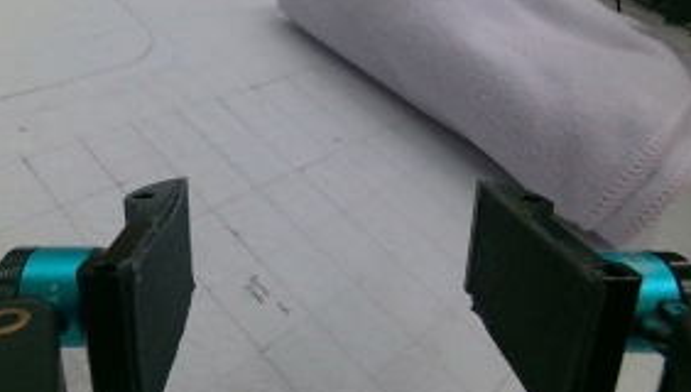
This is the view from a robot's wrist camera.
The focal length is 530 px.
Which of point (260, 138) and point (366, 268) is at the greater distance from the camera? Tell me briefly.
point (260, 138)
For the log: distance between point (241, 133) and point (334, 287)? Round it. Tell me briefly.
3 inches or so.
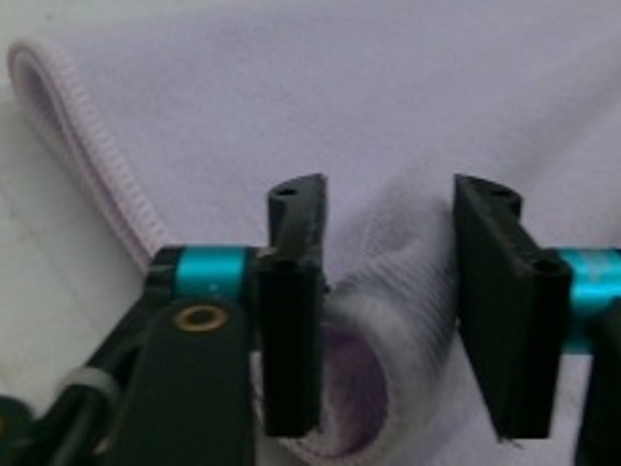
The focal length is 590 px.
Which of point (559, 82) and point (310, 209) is at the greater distance from the camera? Tell me briefly.
point (559, 82)
For the log: distance between point (288, 125) and point (584, 218)? Round it. Tell me briefly.
4 inches or so.
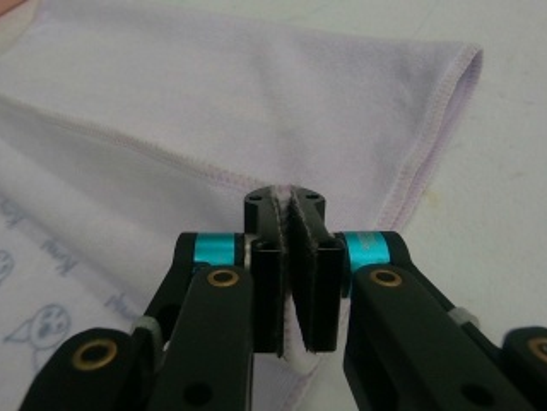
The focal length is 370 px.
Which of point (199, 65) and point (477, 286) is at the greater distance from the camera? Tell me briefly.
point (199, 65)
For the log: distance between point (199, 65) and point (416, 237)? Round it. Tell me briefly.
7 inches or so.
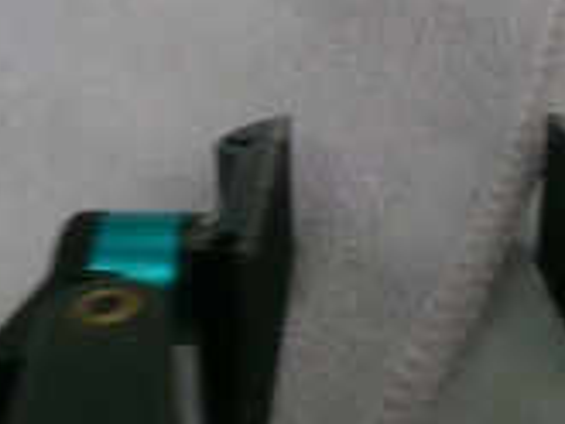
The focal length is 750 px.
Which of point (1, 169) and point (498, 288) is at the greater distance from the camera? Tell me briefly.
point (1, 169)
For the log: distance between point (368, 244) and point (111, 94)? Round it. Tell me briefly.
2 inches or so.
